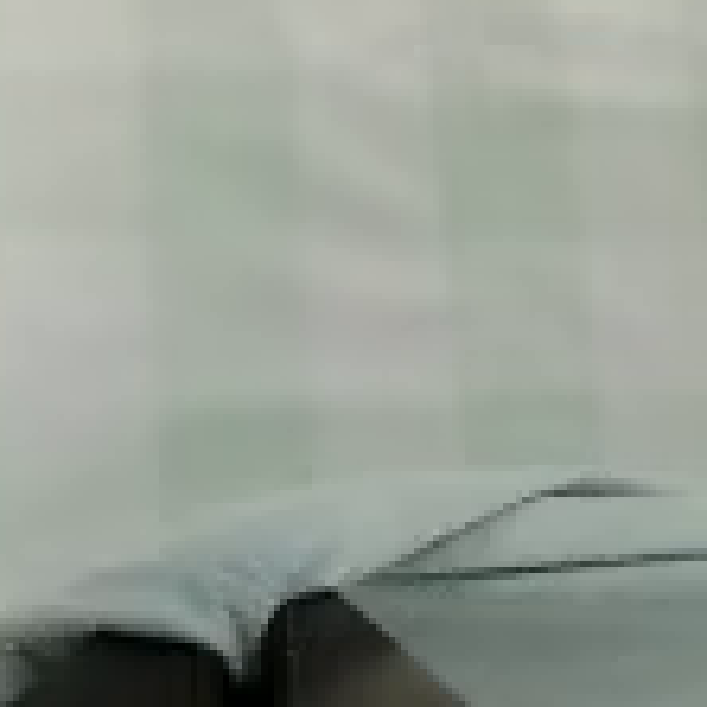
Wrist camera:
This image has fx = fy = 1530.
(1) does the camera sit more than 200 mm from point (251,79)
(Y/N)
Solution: Y.
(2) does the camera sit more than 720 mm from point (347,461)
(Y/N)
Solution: N.
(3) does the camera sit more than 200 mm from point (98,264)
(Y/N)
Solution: Y.
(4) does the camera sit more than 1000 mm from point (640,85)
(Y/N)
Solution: N.
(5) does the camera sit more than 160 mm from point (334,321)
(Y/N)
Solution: Y.
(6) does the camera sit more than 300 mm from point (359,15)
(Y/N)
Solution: Y.
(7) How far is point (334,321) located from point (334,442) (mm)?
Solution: 30 mm.
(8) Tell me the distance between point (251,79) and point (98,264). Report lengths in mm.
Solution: 62 mm.
